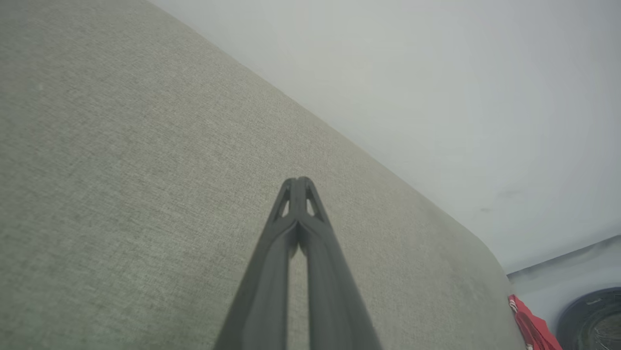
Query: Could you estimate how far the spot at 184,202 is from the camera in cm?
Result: 17.9 centimeters.
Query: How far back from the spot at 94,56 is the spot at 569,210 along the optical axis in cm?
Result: 56.8 centimeters.
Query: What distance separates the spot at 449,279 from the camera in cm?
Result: 34.9 centimeters.
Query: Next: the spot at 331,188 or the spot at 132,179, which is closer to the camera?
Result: The spot at 132,179.
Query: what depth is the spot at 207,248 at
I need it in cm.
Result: 16.9 centimeters.
